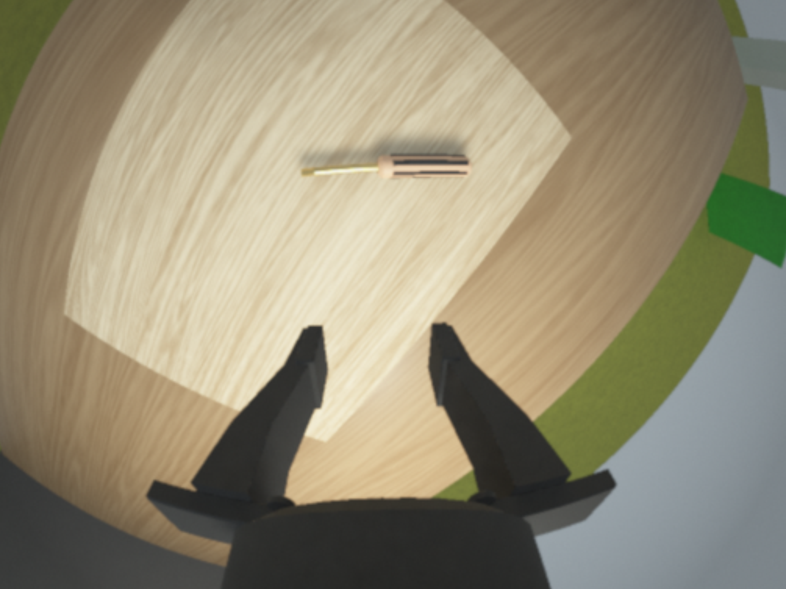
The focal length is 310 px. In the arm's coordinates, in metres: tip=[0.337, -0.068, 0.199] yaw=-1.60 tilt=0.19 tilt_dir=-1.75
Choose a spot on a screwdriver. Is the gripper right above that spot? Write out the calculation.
Screwdriver: at (403, 167)
Spot straight below the gripper: (341, 239)
Gap right in the picture ≈ 0.047 m
Gap up in the picture ≈ 0.059 m
Picture right, in the arm's axes = (cos(yaw), sin(yaw)) = (cos(-1.60), sin(-1.60)) = (-0.029, -1.000)
Picture up, in the arm's axes = (-sin(yaw), cos(yaw)) = (1.000, -0.029)
Move = gap right · picture right + gap up · picture up = 0.047 · (-0.029, -1.000) + 0.059 · (1.000, -0.029) = (0.058, -0.049) m
Goal = tip + move = (0.337, -0.068) + (0.058, -0.049) = (0.395, -0.117) m
Length of the move = √(0.058² + (-0.049)²) = 0.076 m
Lined up (within 0.02 m)? 0.076 ≥ 0.02, so no
